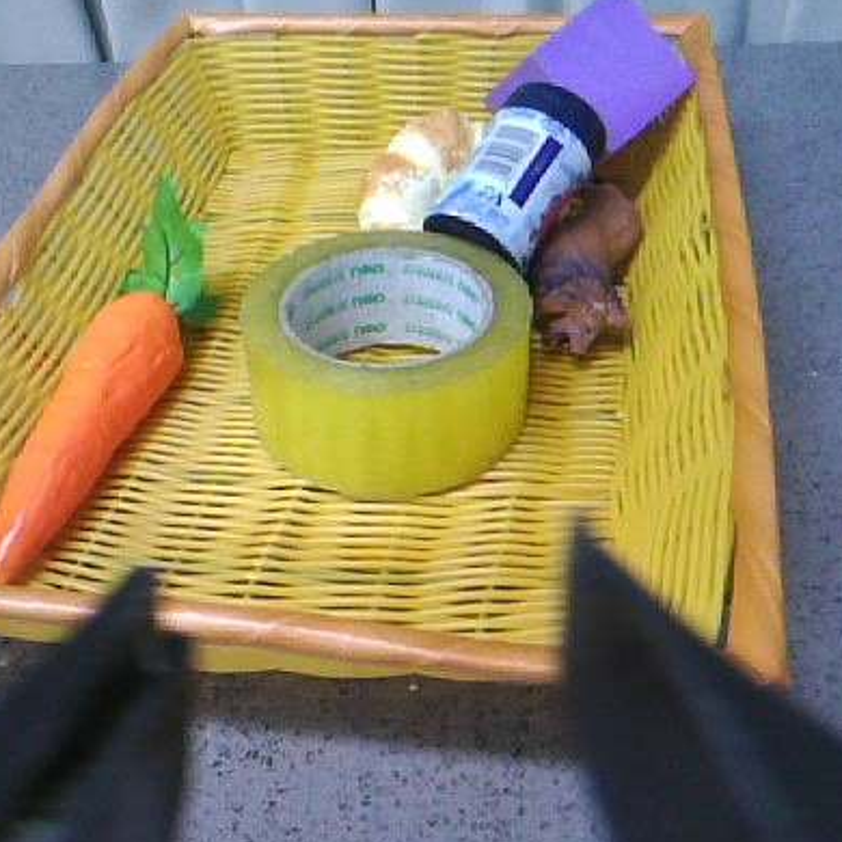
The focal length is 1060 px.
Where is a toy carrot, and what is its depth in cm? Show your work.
Pixel: (121, 370)
Opposite edges: (63, 370), (145, 413)
Apparent size = √((145 − 63)² + (413 − 370)²) = 93 px
Actual size ≈ 3.5 cm
Depth = focal length × actual size / apparent size = 1060 × 3.5 / 93 = 39.9 cm
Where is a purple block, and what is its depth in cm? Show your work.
Pixel: (605, 57)
Opposite edges: (548, 38), (632, 136)
Apparent size = √((632 − 548)² + (136 − 38)²) = 129 px
Actual size ≈ 5.9 cm
Depth = focal length × actual size / apparent size = 1060 × 5.9 / 129 = 48.5 cm
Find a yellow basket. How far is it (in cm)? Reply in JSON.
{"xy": [264, 113], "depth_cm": 58.5}
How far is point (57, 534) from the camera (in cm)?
38.2
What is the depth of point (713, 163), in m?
0.433
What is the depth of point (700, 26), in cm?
54.2
